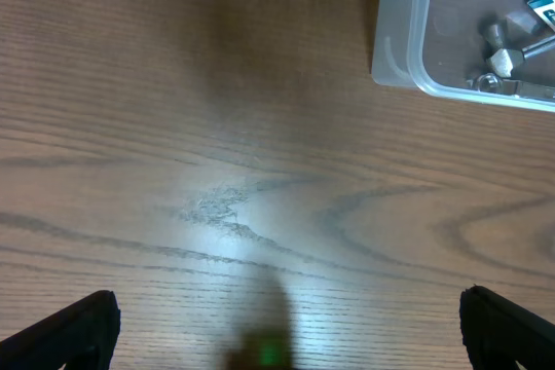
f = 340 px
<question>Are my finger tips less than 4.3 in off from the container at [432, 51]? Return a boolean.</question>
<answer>false</answer>
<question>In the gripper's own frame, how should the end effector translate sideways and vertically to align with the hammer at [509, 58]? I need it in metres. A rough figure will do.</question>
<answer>right 0.16 m, then up 0.05 m</answer>
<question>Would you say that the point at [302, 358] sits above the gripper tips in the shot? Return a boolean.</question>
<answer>false</answer>
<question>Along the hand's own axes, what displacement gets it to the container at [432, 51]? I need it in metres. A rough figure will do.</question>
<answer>right 0.10 m, then up 0.05 m, then forward 0.21 m</answer>
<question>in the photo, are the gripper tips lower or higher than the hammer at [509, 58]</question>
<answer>lower</answer>
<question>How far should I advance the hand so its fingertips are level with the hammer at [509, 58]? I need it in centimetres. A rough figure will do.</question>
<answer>21 cm</answer>
